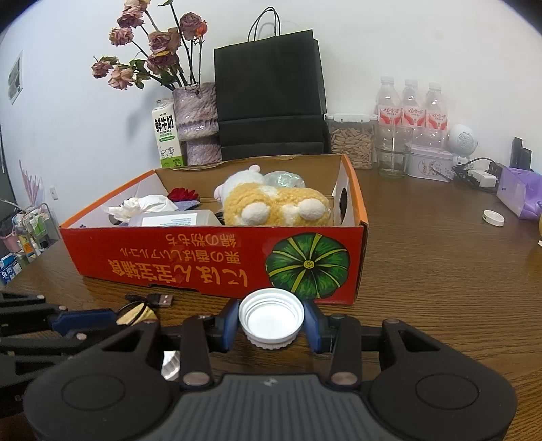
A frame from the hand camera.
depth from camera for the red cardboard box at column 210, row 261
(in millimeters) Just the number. 191
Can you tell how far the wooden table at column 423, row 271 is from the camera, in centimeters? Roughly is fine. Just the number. 21
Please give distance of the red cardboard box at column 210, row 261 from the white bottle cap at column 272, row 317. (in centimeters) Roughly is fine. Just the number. 8
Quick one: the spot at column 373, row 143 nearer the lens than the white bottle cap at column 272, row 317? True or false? false
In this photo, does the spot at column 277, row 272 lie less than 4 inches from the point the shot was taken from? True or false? false
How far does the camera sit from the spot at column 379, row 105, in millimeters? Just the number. 489
